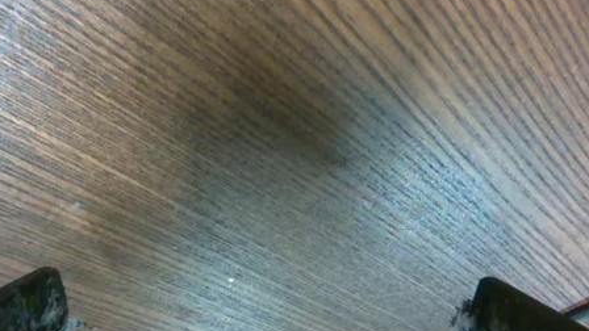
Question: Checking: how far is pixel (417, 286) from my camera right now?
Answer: 14.9 centimetres

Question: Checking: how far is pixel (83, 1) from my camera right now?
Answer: 7.9 centimetres

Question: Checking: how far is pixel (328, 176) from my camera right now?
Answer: 11.5 centimetres

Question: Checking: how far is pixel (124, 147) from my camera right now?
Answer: 9.6 centimetres

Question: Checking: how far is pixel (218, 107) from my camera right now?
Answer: 9.7 centimetres

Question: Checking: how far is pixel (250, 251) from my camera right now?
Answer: 12.2 centimetres

